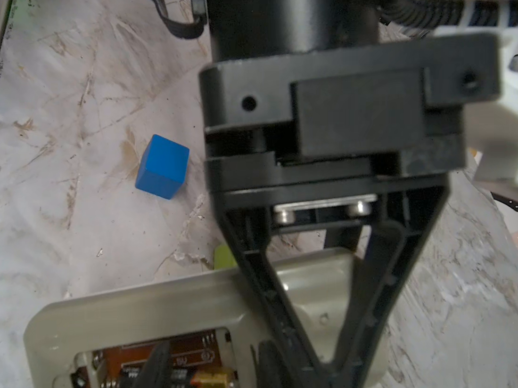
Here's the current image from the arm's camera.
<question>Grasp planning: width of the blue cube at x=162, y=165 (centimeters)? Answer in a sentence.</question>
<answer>It's about 3.3 centimetres across.</answer>
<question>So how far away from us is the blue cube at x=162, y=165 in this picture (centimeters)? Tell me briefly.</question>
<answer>22.7 centimetres.</answer>
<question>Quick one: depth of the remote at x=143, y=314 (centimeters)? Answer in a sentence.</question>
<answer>Its depth is about 11.3 centimetres.</answer>
